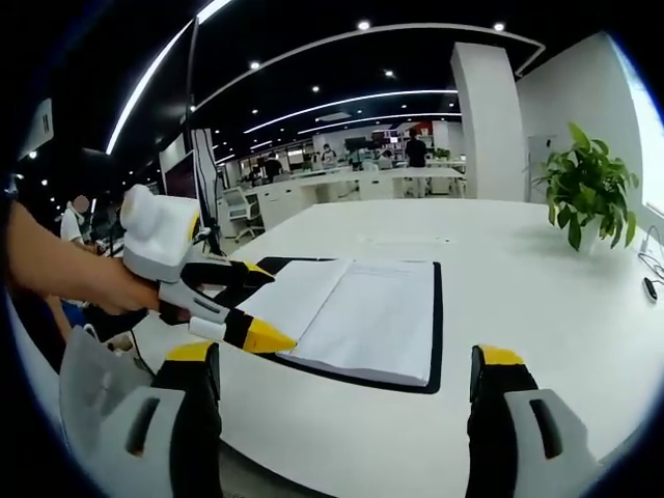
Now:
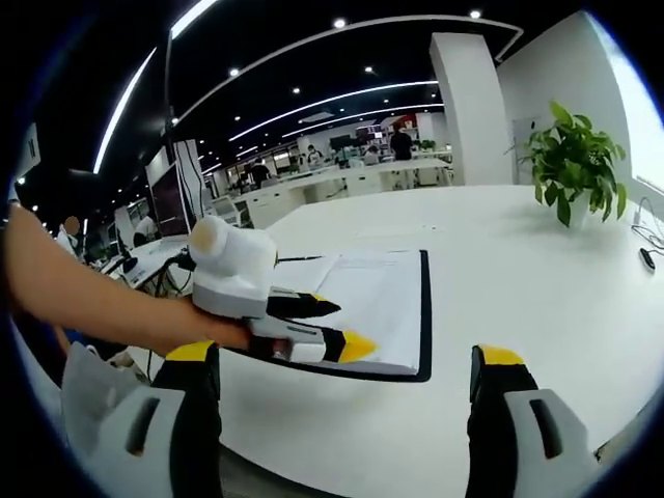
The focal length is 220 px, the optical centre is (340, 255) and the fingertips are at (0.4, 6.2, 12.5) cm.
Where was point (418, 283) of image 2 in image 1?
[431, 295]
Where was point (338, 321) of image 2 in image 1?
[351, 328]
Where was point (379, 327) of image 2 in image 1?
[391, 337]
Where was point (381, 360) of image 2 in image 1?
[391, 370]
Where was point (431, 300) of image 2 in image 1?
[442, 312]
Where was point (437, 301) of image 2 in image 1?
[448, 314]
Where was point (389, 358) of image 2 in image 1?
[400, 368]
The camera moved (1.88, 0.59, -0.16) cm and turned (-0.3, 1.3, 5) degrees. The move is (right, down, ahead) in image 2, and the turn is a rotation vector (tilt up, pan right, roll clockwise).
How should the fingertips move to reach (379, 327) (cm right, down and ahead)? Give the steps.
In image 1: (391, 337)
Lens distortion: too large to triangulate
Estimated depth ≈ 27.9 cm
Right of the camera ≈ 5.1 cm
Down from the camera ≈ 9.7 cm
From the fingertips = (right, down, depth) − fingertips = (5.1, 9.7, 27.9) − (0.4, 6.2, 12.5) = (4.7, 3.5, 15.4) cm
Between the fingers? no
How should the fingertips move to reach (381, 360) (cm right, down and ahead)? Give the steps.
In image 1: (391, 370)
Lens distortion: too large to triangulate
Estimated depth ≈ 22.5 cm
Right of the camera ≈ 4.5 cm
Down from the camera ≈ 11.9 cm
From the fingertips = (right, down, depth) − fingertips = (4.5, 11.9, 22.5) − (0.4, 6.2, 12.5) = (4.1, 5.7, 10.0) cm
Between the fingers? no
